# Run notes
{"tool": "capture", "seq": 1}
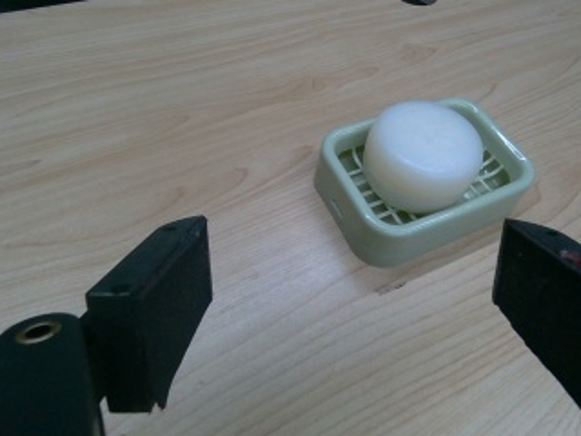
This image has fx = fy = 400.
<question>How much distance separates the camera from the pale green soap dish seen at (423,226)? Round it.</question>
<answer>It's about 8 inches away.</answer>
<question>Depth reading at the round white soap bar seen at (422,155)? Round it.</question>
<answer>Around 8 inches.</answer>
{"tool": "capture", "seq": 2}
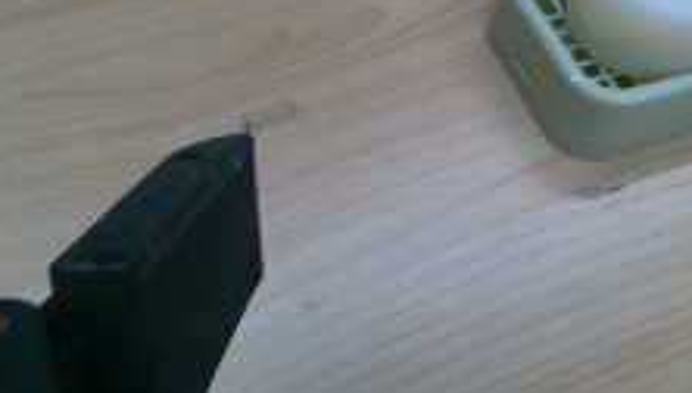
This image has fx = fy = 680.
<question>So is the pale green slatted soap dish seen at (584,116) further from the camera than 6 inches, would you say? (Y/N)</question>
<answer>Y.</answer>
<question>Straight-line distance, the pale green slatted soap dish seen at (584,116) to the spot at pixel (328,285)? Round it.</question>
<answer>Roughly 4 inches in a straight line.</answer>
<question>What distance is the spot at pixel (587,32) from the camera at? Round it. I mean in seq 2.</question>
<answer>Estimated at 9 inches.</answer>
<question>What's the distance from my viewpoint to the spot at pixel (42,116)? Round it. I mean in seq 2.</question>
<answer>Approximately 10 inches.</answer>
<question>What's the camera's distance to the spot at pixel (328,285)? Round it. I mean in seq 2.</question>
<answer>Roughly 9 inches.</answer>
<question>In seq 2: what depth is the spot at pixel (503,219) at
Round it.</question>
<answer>That's 9 inches.</answer>
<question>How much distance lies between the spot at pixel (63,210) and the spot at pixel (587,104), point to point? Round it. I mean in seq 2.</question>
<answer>About 7 inches, straight-line.</answer>
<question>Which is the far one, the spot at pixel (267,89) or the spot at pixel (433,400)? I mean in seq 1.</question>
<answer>That would be the spot at pixel (267,89).</answer>
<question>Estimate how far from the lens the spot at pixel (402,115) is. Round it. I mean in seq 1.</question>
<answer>It's about 9 inches away.</answer>
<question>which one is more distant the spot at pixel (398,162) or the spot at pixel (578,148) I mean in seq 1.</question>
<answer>The spot at pixel (578,148) is deeper.</answer>
